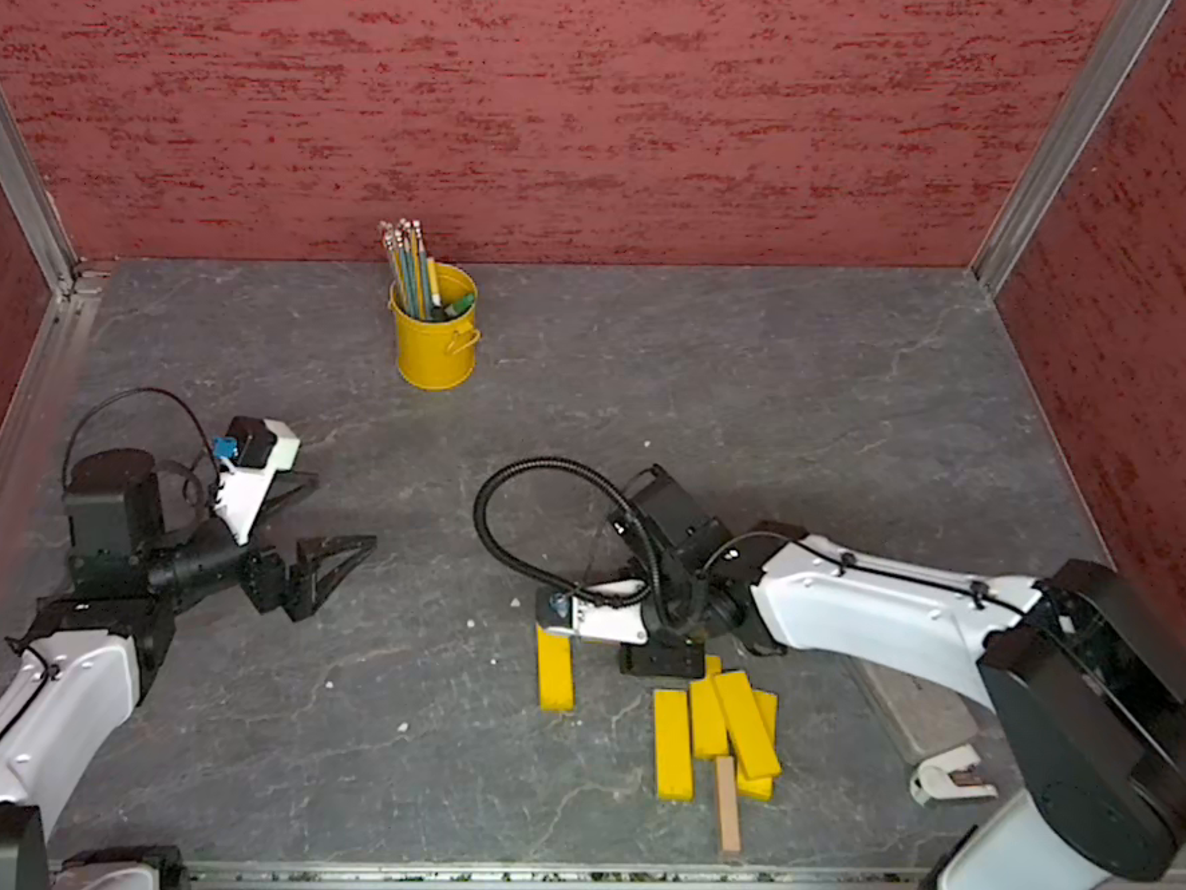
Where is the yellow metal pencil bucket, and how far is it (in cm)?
(434, 349), 106.1 cm
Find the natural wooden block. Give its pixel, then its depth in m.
(727, 782), 0.826 m
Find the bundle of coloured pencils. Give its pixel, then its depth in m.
(412, 273), 1.040 m
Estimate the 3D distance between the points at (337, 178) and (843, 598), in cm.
78.0
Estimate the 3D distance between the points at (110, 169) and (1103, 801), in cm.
110.6
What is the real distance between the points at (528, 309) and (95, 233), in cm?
55.8
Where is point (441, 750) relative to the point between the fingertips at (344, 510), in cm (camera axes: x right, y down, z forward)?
8.1, 21.7, 3.1
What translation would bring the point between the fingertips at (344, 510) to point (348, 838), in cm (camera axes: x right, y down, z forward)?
0.5, 27.5, -0.9
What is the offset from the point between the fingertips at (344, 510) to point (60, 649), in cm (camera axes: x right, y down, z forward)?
-14.1, 5.0, -23.1
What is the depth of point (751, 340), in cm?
117.5
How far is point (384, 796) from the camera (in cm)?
83.3
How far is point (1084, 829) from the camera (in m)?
0.483
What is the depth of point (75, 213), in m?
1.205
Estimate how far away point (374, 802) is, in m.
0.830
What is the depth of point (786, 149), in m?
1.117
